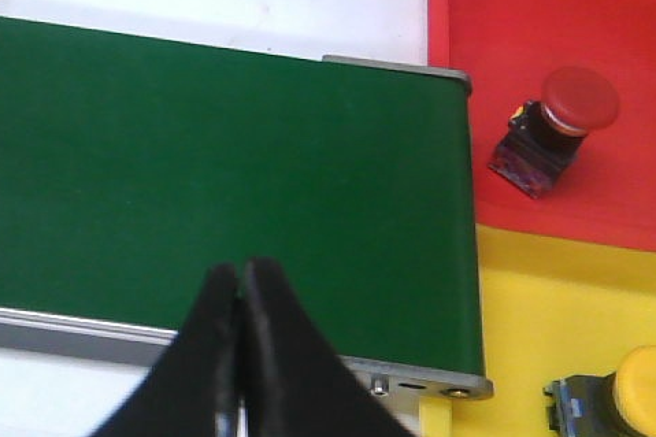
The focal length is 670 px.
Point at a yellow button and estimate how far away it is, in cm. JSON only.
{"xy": [648, 385], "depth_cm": 26.6}
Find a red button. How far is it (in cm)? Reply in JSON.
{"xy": [581, 97], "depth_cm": 33.7}
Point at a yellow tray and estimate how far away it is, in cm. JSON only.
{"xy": [569, 304], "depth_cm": 35.7}
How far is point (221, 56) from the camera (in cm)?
34.4
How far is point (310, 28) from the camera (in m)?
0.450
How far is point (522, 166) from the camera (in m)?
0.378
